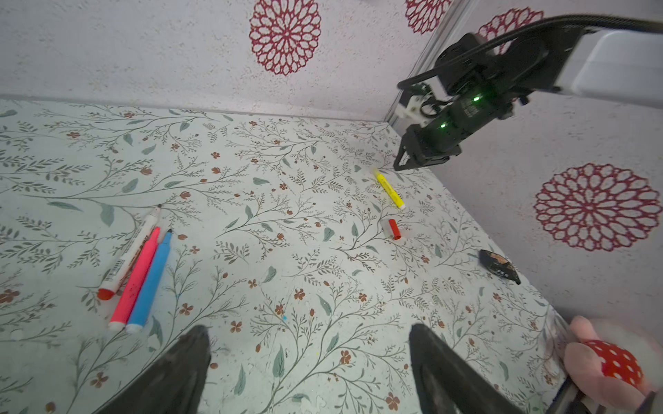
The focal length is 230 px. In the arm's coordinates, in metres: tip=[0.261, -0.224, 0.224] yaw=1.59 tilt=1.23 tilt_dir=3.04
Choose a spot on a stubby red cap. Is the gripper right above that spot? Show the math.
Stubby red cap: pixel (394, 228)
Where the gripper would land: (240, 397)
Gap right in the picture ≈ 0.250 m
Gap up in the picture ≈ 0.254 m
Picture right, in the arm's axes = (cos(yaw), sin(yaw)) = (cos(1.59), sin(1.59)) = (-0.019, 1.000)
Picture up, in the arm's axes = (-sin(yaw), cos(yaw)) = (-1.000, -0.019)
Move = gap right × picture right + gap up × picture up = 0.250 × (-0.019, 1.000) + 0.254 × (-1.000, -0.019) = (-0.259, 0.245) m
Target = tip + move = (0.261, -0.224) + (-0.259, 0.245) = (0.002, 0.021) m
Distance to move = √((-0.259)² + 0.245²) = 0.357 m
Lined up (within 0.02 m)? 0.357 ≥ 0.02, so no
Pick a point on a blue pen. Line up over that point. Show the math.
Blue pen: pixel (152, 279)
Where the gripper would land: (240, 397)
Gap right in the picture ≈ -0.124 m
Gap up in the picture ≈ 0.101 m
Picture right, in the arm's axes = (cos(yaw), sin(yaw)) = (cos(1.59), sin(1.59)) = (-0.019, 1.000)
Picture up, in the arm's axes = (-sin(yaw), cos(yaw)) = (-1.000, -0.019)
Move = gap right × picture right + gap up × picture up = -0.124 × (-0.019, 1.000) + 0.101 × (-1.000, -0.019) = (-0.099, -0.126) m
Target = tip + move = (0.261, -0.224) + (-0.099, -0.126) = (0.162, -0.350) m
Distance to move = √((-0.099)² + (-0.126)²) = 0.160 m
Lined up already (within 0.02 m)? 0.160 ≥ 0.02, so no
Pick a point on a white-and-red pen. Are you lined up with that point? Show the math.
White-and-red pen: pixel (130, 251)
Where the gripper would land: (240, 397)
Gap right in the picture ≈ -0.159 m
Gap up in the picture ≈ 0.129 m
Picture right, in the arm's axes = (cos(yaw), sin(yaw)) = (cos(1.59), sin(1.59)) = (-0.019, 1.000)
Picture up, in the arm's axes = (-sin(yaw), cos(yaw)) = (-1.000, -0.019)
Move = gap right × picture right + gap up × picture up = -0.159 × (-0.019, 1.000) + 0.129 × (-1.000, -0.019) = (-0.126, -0.161) m
Target = tip + move = (0.261, -0.224) + (-0.126, -0.161) = (0.135, -0.385) m
Distance to move = √((-0.126)² + (-0.161)²) = 0.204 m
Lined up (within 0.02 m)? 0.204 ≥ 0.02, so no
